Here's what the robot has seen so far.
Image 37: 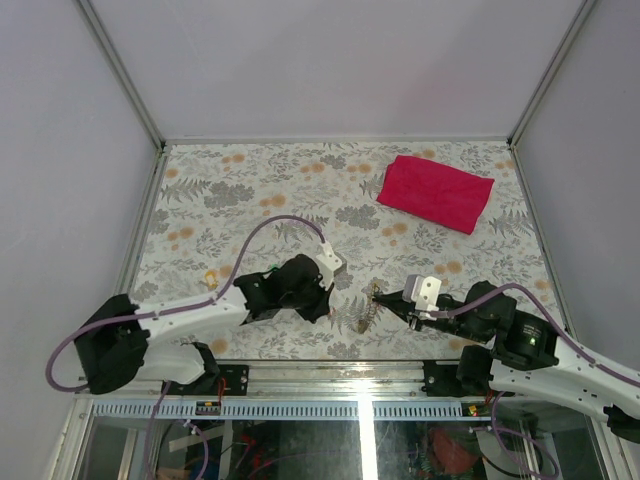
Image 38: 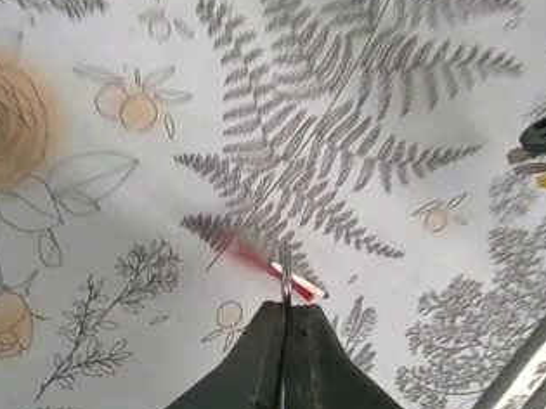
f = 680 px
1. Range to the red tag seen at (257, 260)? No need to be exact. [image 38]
The picture puts the red tag seen at (257, 260) at a depth of 0.21 metres.
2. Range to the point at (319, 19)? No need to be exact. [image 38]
Looking through the camera, the point at (319, 19) is about 0.20 metres away.
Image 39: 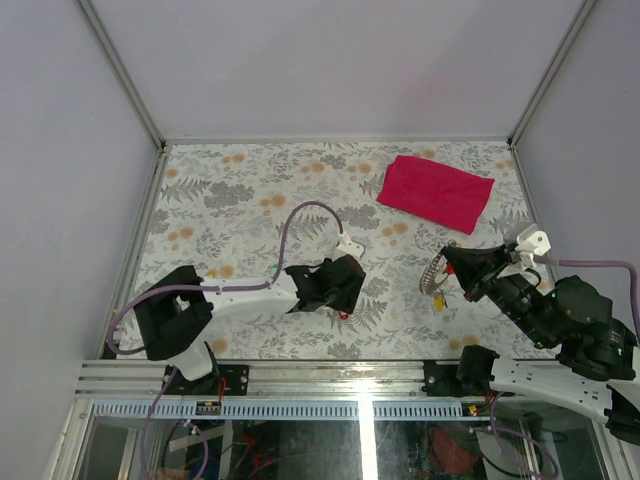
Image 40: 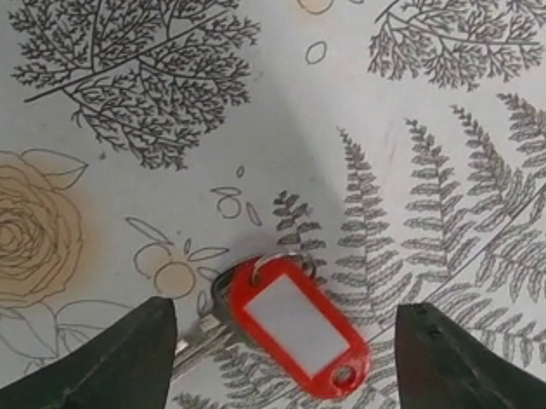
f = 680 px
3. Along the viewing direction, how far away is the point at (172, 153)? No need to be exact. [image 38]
The point at (172, 153) lies at roughly 0.20 metres from the camera.
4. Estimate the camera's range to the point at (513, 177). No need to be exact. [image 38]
The picture puts the point at (513, 177) at a depth of 0.22 metres.
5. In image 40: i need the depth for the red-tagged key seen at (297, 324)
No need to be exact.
From the lens, the red-tagged key seen at (297, 324) is about 0.18 metres away.
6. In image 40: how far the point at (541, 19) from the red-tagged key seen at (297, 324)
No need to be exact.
In the real scene, the point at (541, 19) and the red-tagged key seen at (297, 324) are separated by 0.10 metres, point to point.
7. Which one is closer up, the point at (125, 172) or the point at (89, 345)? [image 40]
Between the point at (125, 172) and the point at (89, 345), the lens is nearest to the point at (89, 345).
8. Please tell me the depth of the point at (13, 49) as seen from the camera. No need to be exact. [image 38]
The camera sees the point at (13, 49) at a depth of 0.19 metres.
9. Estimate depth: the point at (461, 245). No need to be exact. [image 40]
The z-distance from the camera to the point at (461, 245) is 0.18 metres.
